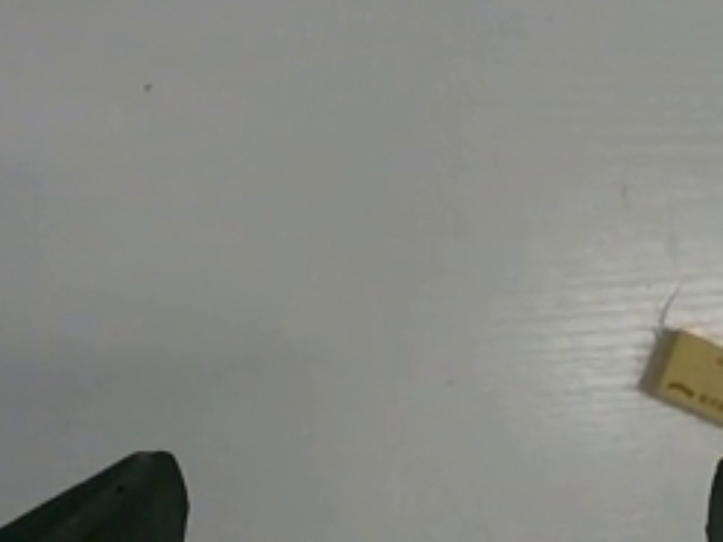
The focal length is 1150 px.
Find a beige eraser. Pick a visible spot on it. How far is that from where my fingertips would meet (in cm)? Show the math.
Where the fingertips would meet: at (440, 477), depth ≈ 14.9 cm
Beige eraser: at (709, 382), depth ≈ 35.3 cm
Forward = object depth - fingertip depth = 35.3 - 14.9 = 20.4 cm
Right of the fingertips ≈ 7.5 cm
Down from the fingertips ≈ -0.7 cm
Distance = √(forward² + right² + down²) = √(20.4² + 7.5² + (-0.7)²) = 21.7 cm
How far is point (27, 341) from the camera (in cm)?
34.2
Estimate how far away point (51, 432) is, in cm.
34.3
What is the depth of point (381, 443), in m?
0.355
